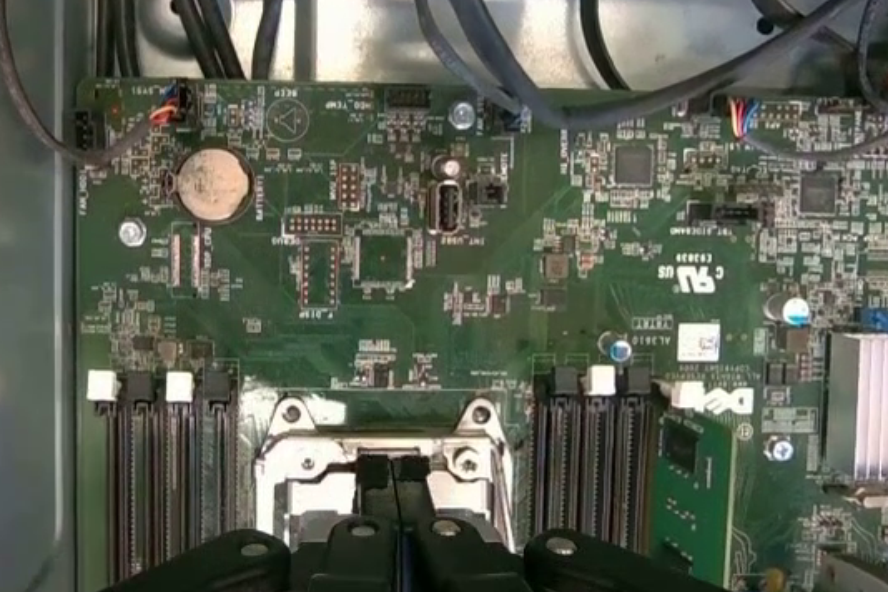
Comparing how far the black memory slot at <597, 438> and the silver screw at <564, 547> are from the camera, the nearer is the silver screw.
